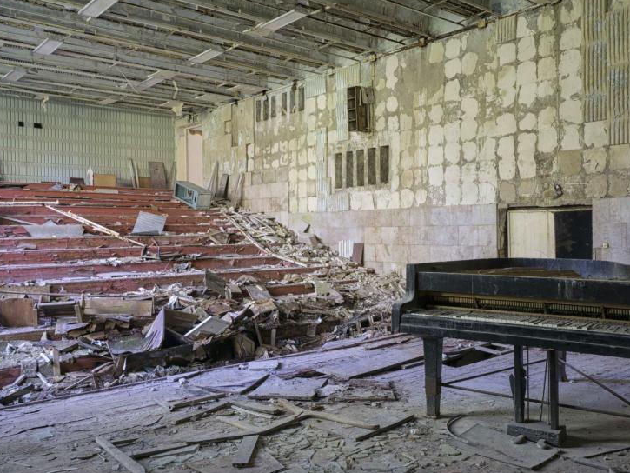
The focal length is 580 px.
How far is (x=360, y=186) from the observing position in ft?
41.2

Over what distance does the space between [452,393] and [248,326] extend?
13.4 ft

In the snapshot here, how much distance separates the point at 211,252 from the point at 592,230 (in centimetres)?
702

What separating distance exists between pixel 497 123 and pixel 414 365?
17.2ft

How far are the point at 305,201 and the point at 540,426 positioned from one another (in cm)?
1077

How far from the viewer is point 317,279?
11.0m

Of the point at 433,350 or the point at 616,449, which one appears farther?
the point at 433,350

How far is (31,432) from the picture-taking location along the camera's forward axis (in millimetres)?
4276

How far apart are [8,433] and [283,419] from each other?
1946 mm

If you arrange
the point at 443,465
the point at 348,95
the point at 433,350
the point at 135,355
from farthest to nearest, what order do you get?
the point at 348,95 → the point at 135,355 → the point at 433,350 → the point at 443,465

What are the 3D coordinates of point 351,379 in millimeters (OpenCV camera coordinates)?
(346, 1341, 5466)

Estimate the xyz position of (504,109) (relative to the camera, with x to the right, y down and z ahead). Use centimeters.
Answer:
(312, -210, 942)

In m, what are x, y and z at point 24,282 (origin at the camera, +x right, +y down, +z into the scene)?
(-4.16, 0.65, 8.64)

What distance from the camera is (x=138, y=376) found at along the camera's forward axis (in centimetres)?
683

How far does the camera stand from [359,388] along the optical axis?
16.9 ft

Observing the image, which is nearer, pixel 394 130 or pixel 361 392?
pixel 361 392

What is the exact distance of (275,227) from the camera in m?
14.5

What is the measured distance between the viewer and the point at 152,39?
11552 millimetres

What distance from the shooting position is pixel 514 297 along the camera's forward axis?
3.75m

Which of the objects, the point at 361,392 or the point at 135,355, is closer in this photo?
the point at 361,392

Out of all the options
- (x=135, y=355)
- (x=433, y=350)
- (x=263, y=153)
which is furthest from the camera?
(x=263, y=153)

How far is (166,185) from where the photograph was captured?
20502mm

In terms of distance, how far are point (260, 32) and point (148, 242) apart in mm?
4493
